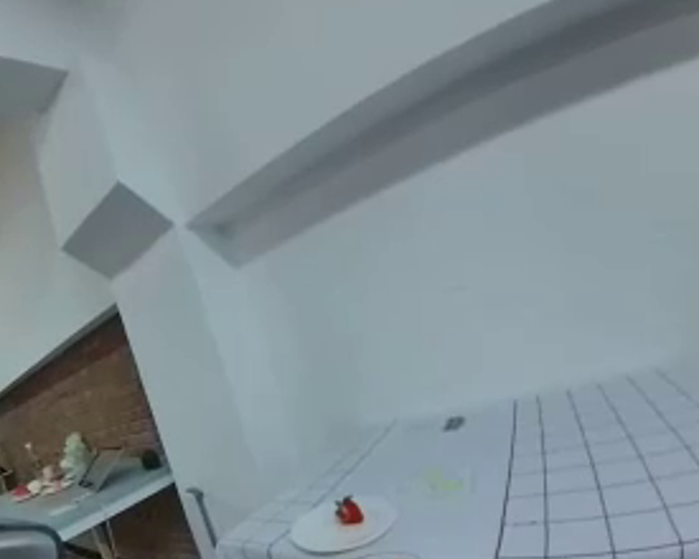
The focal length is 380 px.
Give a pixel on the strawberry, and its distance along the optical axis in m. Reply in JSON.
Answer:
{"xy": [349, 517], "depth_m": 0.473}

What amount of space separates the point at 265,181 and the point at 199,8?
1.667 ft

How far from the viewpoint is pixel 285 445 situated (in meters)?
0.992

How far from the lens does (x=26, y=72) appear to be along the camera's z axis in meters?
0.829

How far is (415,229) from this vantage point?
0.889 metres

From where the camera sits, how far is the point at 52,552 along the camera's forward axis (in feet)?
0.316

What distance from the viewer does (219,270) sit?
1.015 metres

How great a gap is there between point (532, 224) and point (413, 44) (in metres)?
0.399

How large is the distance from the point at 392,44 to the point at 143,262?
2.657ft

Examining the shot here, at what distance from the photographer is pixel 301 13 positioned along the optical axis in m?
0.795

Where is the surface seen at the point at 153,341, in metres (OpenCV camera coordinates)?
(-0.549, 0.167, 0.982)

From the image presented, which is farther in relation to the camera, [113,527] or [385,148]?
[113,527]

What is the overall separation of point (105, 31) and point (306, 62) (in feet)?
2.638

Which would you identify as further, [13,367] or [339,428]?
[13,367]

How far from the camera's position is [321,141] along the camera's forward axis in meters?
0.852

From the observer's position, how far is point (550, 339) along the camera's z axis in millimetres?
800

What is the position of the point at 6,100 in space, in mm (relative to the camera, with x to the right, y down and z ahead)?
(-980, -636, 854)

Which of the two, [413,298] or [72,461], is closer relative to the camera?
[413,298]
